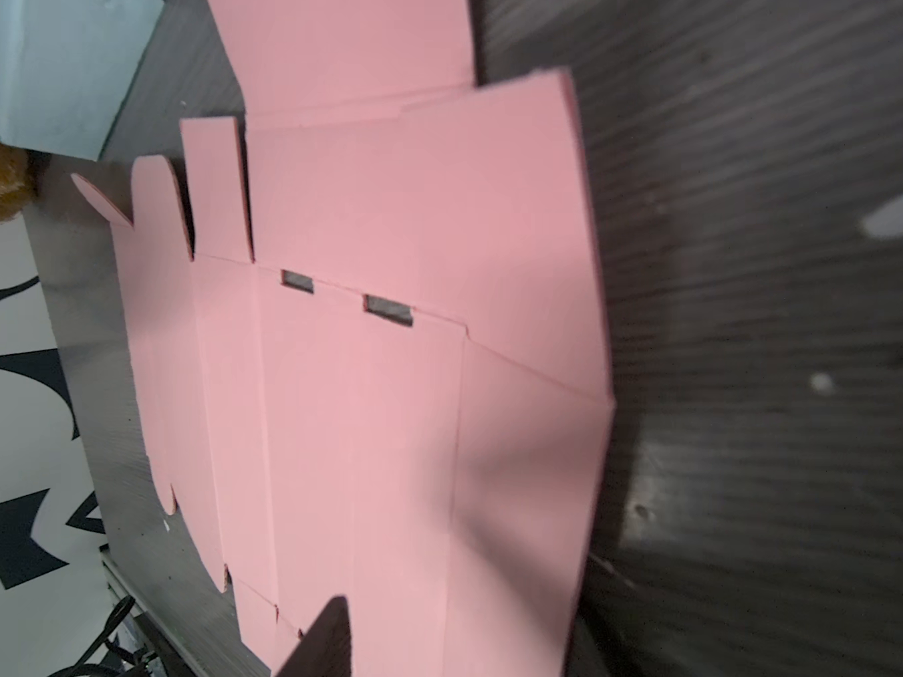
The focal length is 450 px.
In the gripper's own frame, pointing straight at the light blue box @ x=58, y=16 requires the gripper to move up.
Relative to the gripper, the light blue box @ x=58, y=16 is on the left.
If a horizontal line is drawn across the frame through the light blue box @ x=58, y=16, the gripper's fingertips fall below it.
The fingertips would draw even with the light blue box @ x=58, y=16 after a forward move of 147 mm.
